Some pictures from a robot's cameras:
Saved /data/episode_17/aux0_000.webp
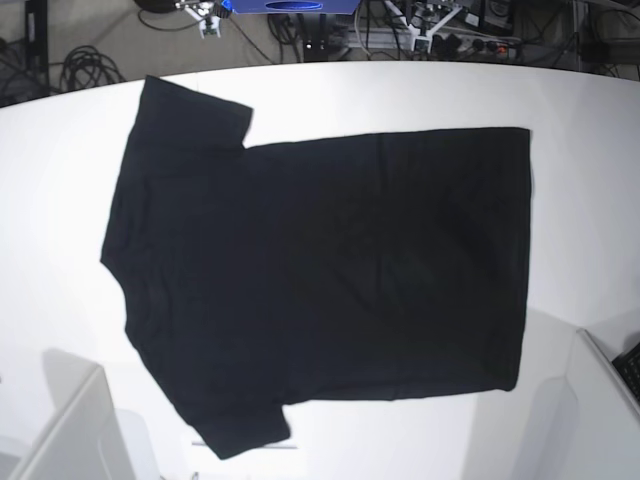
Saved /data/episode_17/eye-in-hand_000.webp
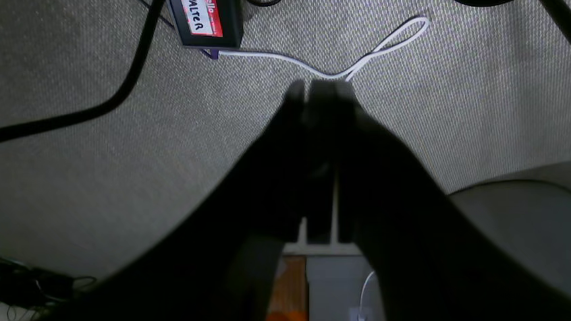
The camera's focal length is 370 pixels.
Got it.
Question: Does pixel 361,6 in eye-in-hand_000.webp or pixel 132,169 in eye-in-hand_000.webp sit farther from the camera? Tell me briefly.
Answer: That would be pixel 132,169 in eye-in-hand_000.webp.

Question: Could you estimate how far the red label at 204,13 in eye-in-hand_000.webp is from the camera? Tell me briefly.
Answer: Close to 55.5 centimeters.

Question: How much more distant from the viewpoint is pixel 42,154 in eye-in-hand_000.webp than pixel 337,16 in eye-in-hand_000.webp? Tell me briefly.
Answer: I'd say 35.3 centimeters.

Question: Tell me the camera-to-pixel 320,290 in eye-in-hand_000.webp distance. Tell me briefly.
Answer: I'd estimate 138.3 centimeters.

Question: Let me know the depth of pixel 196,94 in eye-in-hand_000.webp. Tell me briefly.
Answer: Pixel 196,94 in eye-in-hand_000.webp sits about 79.1 centimeters away.

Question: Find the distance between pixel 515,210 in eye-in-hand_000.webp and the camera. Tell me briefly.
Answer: Estimated at 100.4 centimeters.

